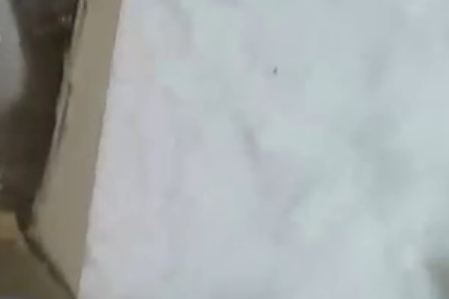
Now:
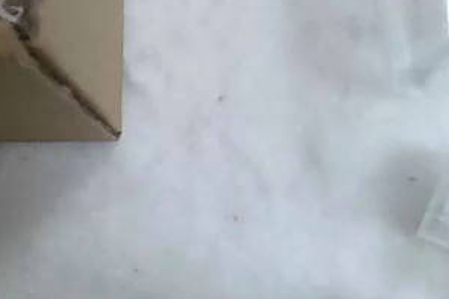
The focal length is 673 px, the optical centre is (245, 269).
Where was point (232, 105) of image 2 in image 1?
[178, 281]
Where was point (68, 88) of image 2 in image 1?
[46, 264]
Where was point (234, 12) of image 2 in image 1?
[186, 206]
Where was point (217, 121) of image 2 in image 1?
[164, 294]
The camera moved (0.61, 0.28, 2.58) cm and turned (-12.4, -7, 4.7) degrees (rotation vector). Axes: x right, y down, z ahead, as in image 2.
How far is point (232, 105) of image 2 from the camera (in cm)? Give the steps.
Same point in image 1: (178, 281)
Lens distortion: small
Without the rotation = (178, 281) rotated by (12.4, 7, -4.7) degrees = (255, 136)
Shift in y = 136 - 105 = 31 px
Pixels from centre = 136 - 269 = -133 px
Depth = (focal length · move down - pixels from centre · move ahead) / shift = (673 · 0.28 - (-133) · 2.58) / 31 = (188.44 - (-343.14)) / 31 = 531.58 / 31 = 17.1 cm
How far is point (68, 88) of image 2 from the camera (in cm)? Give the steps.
Same point in image 1: (46, 264)
Lens distortion: small
Without the rotation = (46, 264) rotated by (12.4, 7, -4.7) degrees = (124, 131)
Shift in x = 124 - 68 = 56 px
Pixels from centre = 124 - 245 = -121 px
Depth = (focal length · move right - pixels from centre · move ahead) / shift = (673 · 0.61 - (-121) · 2.58) / 56 = (410.53 - (-312.18)) / 56 = 722.71 / 56 = 12.9 cm
